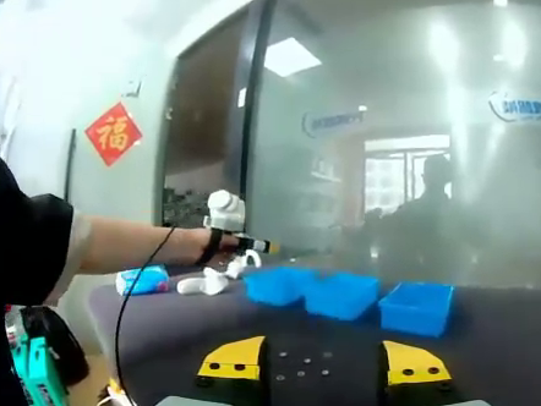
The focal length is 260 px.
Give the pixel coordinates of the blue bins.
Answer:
(342, 292)

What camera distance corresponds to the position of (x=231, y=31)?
1408mm

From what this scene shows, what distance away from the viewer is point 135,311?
18.32 inches

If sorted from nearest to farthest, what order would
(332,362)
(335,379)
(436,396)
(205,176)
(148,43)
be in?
(436,396) < (335,379) < (332,362) < (205,176) < (148,43)

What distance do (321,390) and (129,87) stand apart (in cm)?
202.7

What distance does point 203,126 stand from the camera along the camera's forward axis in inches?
58.19

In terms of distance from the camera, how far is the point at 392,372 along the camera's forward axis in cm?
6.8

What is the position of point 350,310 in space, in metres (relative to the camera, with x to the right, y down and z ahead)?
(0.140, 0.196, 0.428)

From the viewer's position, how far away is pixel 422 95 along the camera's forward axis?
2.103 feet

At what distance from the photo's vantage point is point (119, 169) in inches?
62.02

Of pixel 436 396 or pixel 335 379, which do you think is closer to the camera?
pixel 436 396

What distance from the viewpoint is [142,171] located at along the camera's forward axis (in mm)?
1692

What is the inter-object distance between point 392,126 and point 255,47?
0.81 metres

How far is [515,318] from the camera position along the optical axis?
284 mm

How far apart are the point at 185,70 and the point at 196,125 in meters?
0.60

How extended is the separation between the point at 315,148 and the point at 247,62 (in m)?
0.61

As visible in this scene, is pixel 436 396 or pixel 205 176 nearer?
pixel 436 396

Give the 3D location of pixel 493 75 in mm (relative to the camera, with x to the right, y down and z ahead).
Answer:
(619, -407, 483)
